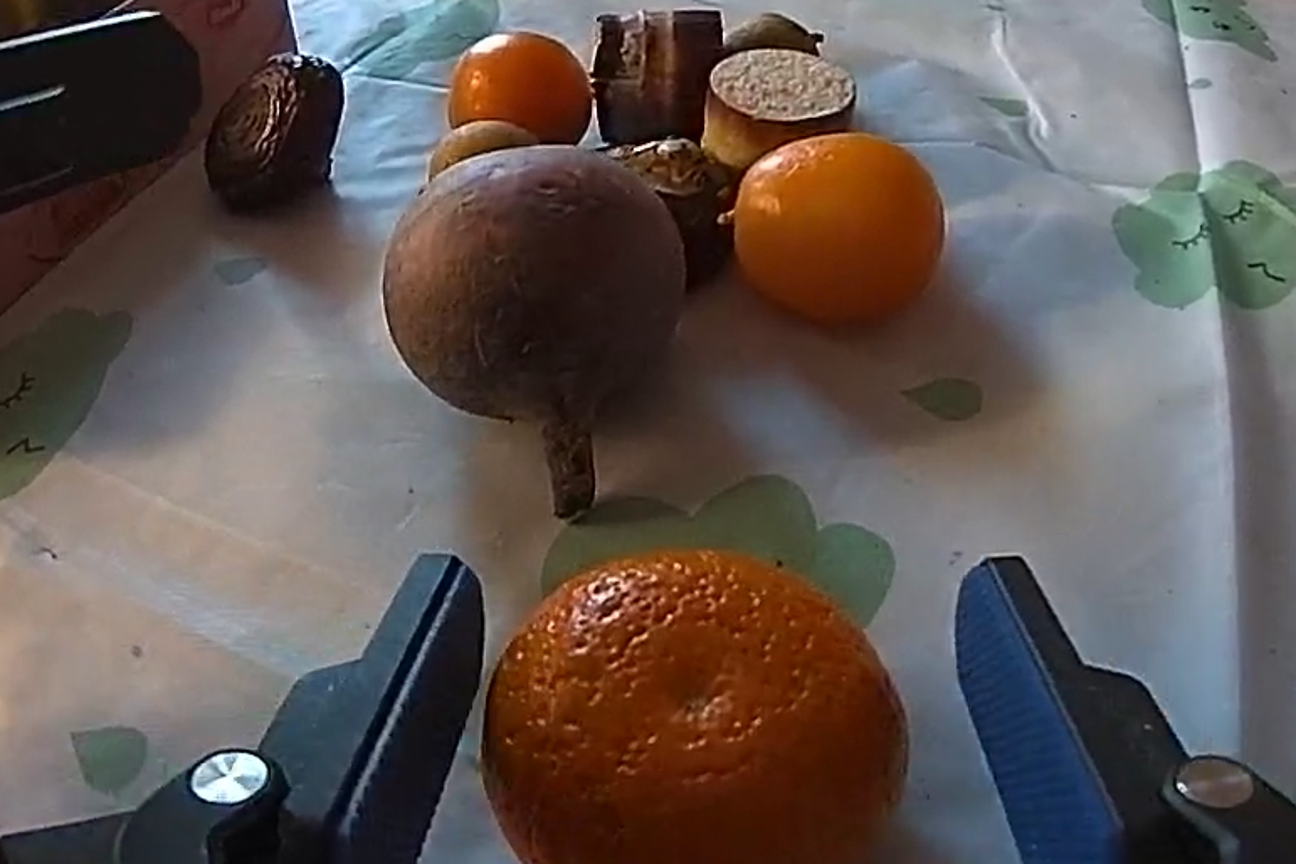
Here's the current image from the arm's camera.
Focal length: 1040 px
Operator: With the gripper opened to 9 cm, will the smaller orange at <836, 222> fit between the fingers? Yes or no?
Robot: Yes
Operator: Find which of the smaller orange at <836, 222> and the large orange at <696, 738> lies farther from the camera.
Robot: The smaller orange
